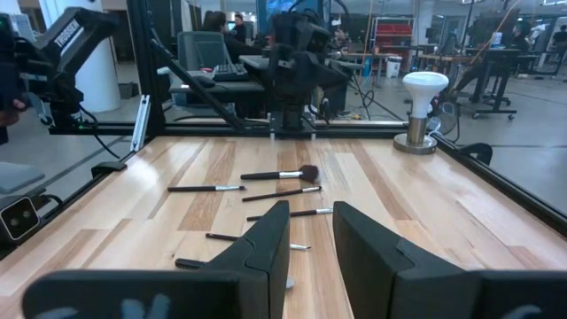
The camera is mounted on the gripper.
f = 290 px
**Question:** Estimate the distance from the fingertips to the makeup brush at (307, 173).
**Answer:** 0.431 m

